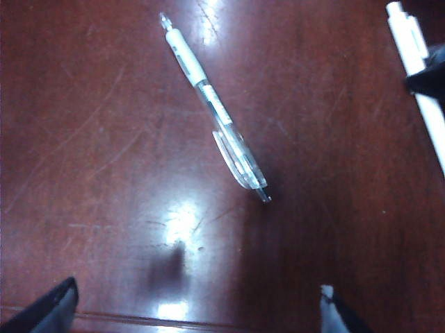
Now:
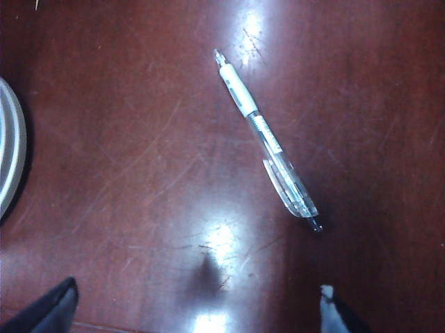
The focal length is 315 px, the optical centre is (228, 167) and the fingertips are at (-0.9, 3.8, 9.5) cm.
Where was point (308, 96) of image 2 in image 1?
[259, 66]
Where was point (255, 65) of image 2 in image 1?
[204, 32]
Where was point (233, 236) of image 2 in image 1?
[182, 210]
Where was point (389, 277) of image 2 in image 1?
[334, 243]
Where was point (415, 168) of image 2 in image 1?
[360, 139]
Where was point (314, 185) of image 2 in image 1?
[264, 157]
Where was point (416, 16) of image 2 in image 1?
out of view
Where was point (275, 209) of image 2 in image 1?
[225, 182]
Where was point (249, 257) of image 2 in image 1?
[199, 230]
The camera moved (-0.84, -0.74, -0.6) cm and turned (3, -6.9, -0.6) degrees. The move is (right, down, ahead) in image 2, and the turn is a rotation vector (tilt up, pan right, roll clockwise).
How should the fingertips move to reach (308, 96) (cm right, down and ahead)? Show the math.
Match in image 1: (259, 66)
Lens distortion: small
With the camera's turn undone = (259, 66) rotated by (-3, 6.9, 0.6) degrees = (298, 83)
Parallax in y = 83 - 96 = -13 px
Pixels from centre = 83 - 167 = -84 px
Depth = (focal length × move down - pixels from centre × move ahead) / parallax = (315 × (-0.74) - (-84) × (-0.6)) / (-13) = (-233.1 - 50.4) / (-13) = -283.5 / (-13) = 21.8 cm
Right of the camera = (x - centre x) × depth / focal length = (308 - 228) × 21.8 / 315 = 5.5 cm
Down from the camera = (y - centre y) × depth / focal length = (96 - 167) × 21.8 / 315 = -4.9 cm
From the fingertips = (right, down, depth) - fingertips = (5.5, -4.9, 21.8) - (-0.9, 3.8, 9.5) = (6.4, -8.7, 12.3) cm
Would closing now pinch that exact spot? no
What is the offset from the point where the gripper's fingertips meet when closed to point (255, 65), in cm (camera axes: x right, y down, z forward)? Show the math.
Match in image 1: (204, 32)
Lens distortion: small
With the camera's turn undone = (204, 32) rotated by (-3, 6.9, 0.6) degrees = (243, 51)
Parallax in y = 51 - 65 = -14 px
Pixels from centre = 51 - 167 = -116 px
Depth = (focal length × move down - pixels from centre × move ahead) / parallax = (315 × (-0.74) - (-116) × (-0.6)) / (-14) = (-233.1 - 69.6) / (-14) = -302.7 / (-14) = 21.6 cm
Right of the camera = (x - centre x) × depth / focal length = (255 - 228) × 21.6 / 315 = 1.9 cm
Down from the camera = (y - centre y) × depth / focal length = (65 - 167) × 21.6 / 315 = -7.0 cm
From the fingertips = (right, down, depth) - fingertips = (1.9, -7.0, 21.6) - (-0.9, 3.8, 9.5) = (2.8, -10.8, 12.1) cm
Would closing now pinch that exact spot? no
